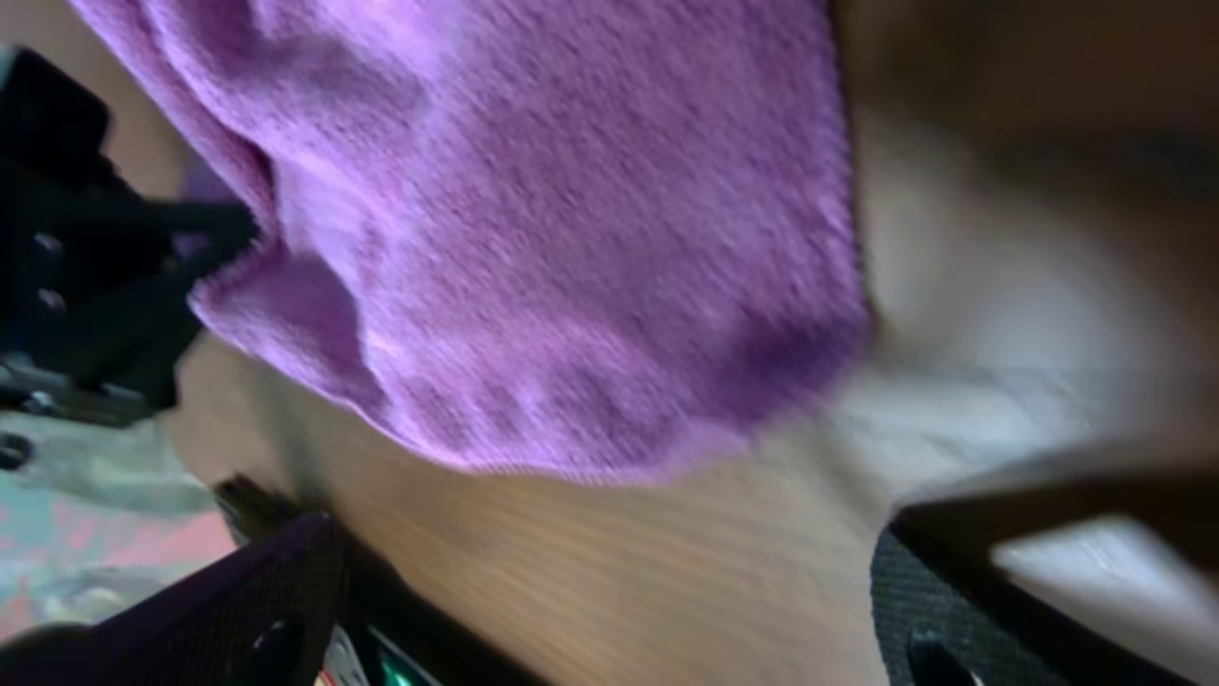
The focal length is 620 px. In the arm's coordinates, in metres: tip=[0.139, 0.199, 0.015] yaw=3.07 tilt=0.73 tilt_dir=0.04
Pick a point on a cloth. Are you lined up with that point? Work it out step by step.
Cloth: pixel (539, 174)
Going straight down, the gripper lands at: (718, 464)
Offset right in the image ~ -0.038 m
Offset up in the image ~ 0.049 m
Image right, in the arm's axes = (cos(yaw), sin(yaw)) = (cos(3.07), sin(3.07)) = (-0.997, 0.072)
Image up, in the arm's axes = (-sin(yaw), cos(yaw)) = (-0.072, -0.997)
Move = offset right * image right + offset up * image up = -0.038 * (-0.997, 0.072) + 0.049 * (-0.072, -0.997) = (0.034, -0.052) m
New position = tip + move = (0.139, 0.199) + (0.034, -0.052) = (0.173, 0.147) m
Distance to move = sqrt(0.034**2 + (-0.052)**2) = 0.062 m
Lined up (within 0.02 m)? 0.062 >= 0.02, so no
